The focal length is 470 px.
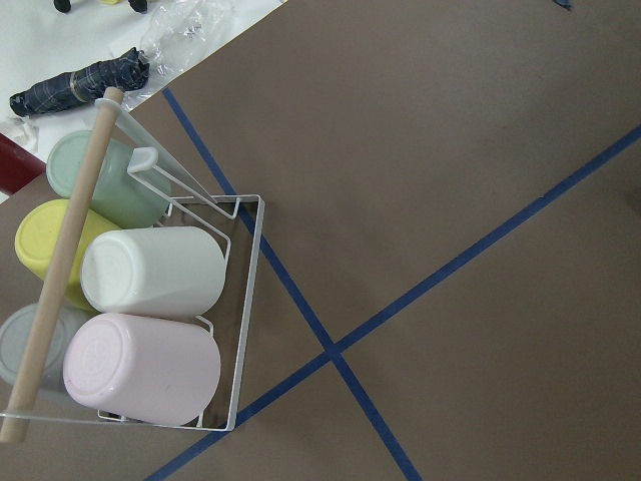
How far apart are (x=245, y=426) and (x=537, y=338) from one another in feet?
0.848

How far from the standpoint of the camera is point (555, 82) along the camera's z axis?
458 mm

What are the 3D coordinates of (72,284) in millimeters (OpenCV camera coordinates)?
(-180, 30, 338)

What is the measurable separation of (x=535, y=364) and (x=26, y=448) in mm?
479

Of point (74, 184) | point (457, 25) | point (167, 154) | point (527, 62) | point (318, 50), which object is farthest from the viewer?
point (318, 50)

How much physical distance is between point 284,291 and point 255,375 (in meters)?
0.082

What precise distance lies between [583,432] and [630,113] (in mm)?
287

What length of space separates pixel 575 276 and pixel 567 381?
0.087 m

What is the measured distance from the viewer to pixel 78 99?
746mm

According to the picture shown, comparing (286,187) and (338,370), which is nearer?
(338,370)

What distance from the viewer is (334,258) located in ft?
1.470

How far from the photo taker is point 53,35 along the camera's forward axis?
2.829 feet

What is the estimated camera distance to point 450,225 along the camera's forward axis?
16.99 inches

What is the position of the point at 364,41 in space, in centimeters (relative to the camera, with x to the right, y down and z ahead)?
(4.9, -23.1, 53.5)

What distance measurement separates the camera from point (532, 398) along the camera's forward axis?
365mm

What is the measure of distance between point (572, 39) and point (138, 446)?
1.898 ft

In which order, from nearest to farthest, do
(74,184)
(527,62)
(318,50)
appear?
(74,184)
(527,62)
(318,50)

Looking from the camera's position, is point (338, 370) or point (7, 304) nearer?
point (338, 370)

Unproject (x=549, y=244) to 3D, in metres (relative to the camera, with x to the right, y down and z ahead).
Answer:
(0.198, 0.001, 0.404)

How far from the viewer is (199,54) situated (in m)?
0.722

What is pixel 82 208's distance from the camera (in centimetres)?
32.5

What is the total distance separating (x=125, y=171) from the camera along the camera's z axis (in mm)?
364
